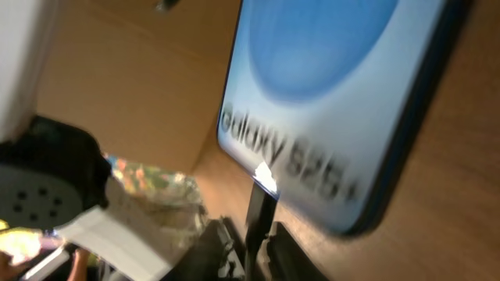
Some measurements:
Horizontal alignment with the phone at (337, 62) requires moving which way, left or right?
Right, judging by the image.
